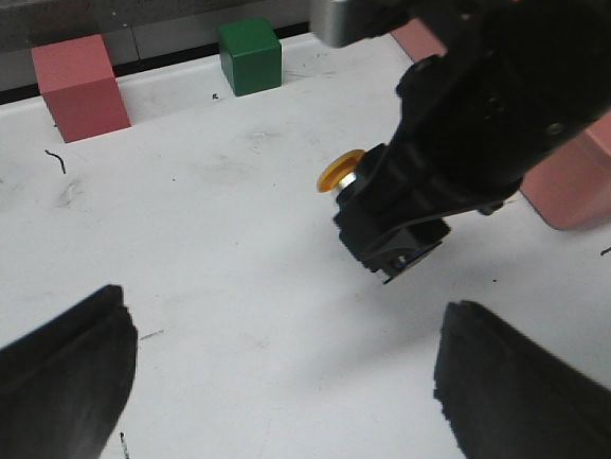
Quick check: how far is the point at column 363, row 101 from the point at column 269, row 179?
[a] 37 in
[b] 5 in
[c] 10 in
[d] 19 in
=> b
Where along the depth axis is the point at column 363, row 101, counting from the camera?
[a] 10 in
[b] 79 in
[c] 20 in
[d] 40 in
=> c
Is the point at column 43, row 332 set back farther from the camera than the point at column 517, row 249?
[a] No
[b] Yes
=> a
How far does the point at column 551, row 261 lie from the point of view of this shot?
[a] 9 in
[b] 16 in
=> b
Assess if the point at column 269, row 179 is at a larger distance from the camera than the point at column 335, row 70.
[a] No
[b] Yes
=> a
